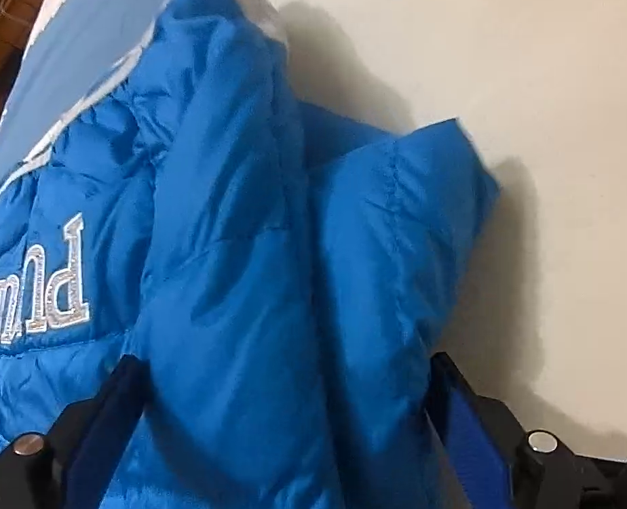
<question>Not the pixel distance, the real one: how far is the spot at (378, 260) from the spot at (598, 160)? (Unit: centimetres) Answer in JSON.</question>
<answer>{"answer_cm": 7.8}</answer>
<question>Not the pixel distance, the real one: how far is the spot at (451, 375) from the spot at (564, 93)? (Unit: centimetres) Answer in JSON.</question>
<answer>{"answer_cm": 9.6}</answer>
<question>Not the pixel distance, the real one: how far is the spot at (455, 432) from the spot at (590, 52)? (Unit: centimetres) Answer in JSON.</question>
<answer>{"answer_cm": 12.7}</answer>
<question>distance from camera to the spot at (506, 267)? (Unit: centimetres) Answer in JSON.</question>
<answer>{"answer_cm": 11.5}</answer>
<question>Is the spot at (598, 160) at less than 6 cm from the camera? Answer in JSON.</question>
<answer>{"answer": false}</answer>
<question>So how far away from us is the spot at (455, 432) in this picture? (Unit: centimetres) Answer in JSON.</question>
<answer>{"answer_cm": 9.0}</answer>
